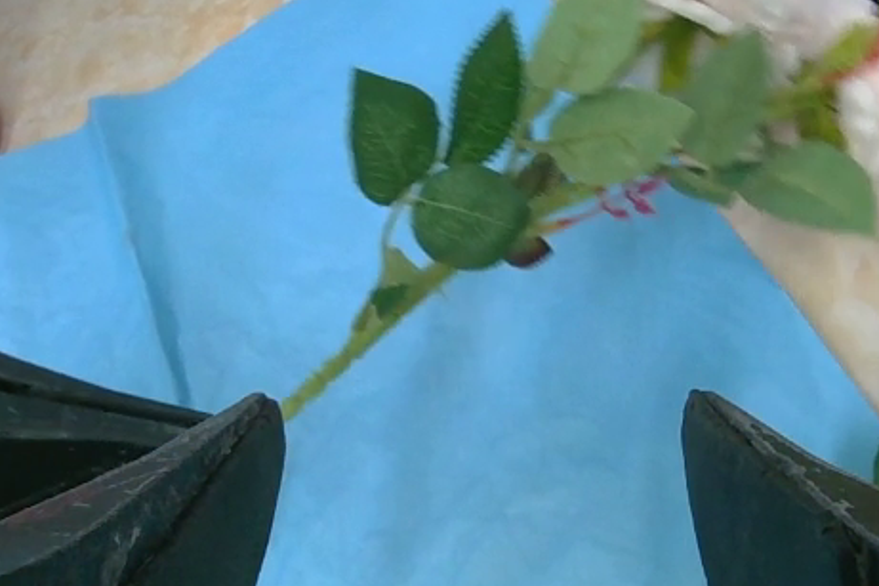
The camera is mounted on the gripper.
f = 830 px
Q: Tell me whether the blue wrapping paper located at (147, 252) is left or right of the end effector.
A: left
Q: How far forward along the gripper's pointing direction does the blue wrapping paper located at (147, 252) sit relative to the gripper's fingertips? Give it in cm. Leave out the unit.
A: 23
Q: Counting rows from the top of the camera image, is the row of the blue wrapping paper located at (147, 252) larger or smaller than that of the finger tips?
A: smaller
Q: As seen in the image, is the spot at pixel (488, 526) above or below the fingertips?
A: below
